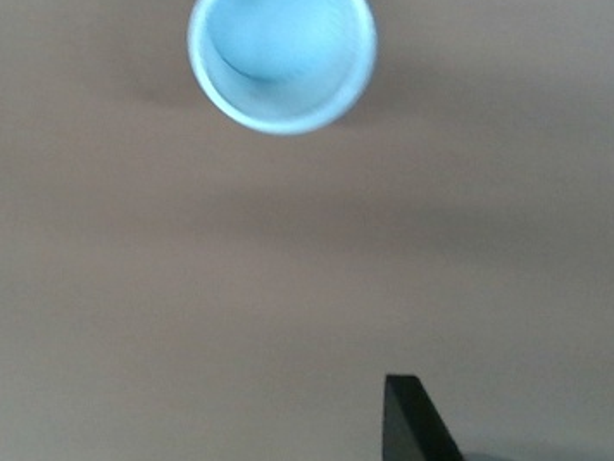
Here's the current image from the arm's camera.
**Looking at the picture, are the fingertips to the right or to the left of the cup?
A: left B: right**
A

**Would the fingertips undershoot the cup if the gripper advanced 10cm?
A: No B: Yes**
B

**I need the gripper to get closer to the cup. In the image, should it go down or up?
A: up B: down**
A

